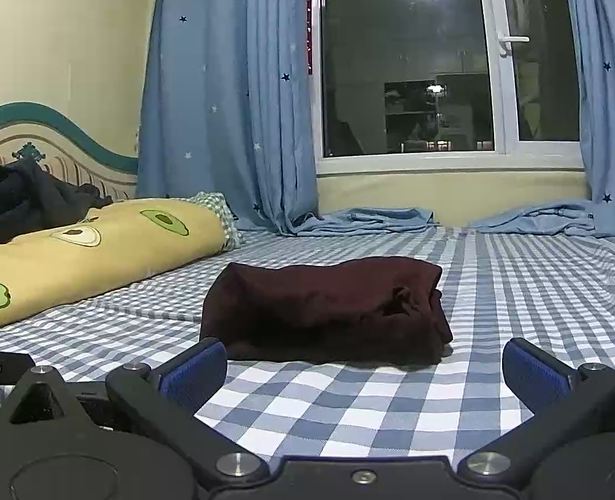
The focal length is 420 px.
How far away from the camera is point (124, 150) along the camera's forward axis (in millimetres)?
1892

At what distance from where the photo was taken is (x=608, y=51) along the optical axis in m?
1.121

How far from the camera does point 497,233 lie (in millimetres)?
1361

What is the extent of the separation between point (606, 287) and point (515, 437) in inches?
27.64

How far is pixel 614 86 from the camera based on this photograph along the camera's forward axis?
1119mm

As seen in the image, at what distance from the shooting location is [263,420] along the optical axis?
32.3 cm

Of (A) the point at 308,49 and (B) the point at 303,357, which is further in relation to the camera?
(A) the point at 308,49

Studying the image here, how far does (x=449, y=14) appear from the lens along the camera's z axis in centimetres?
162.4

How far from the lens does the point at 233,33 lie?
1707 mm

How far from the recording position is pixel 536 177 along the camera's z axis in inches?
58.50

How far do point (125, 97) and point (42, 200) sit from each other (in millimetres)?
1133

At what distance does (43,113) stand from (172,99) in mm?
659

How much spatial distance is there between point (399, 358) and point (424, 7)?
1.792 m

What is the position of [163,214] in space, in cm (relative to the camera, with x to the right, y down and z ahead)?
(-39.3, -9.2, 110.9)

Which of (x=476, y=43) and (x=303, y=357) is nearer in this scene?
(x=303, y=357)

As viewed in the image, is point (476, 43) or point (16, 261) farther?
point (476, 43)

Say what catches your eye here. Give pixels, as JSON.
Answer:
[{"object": "window", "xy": [417, 33]}]

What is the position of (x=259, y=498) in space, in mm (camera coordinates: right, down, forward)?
(-7, 32, 48)
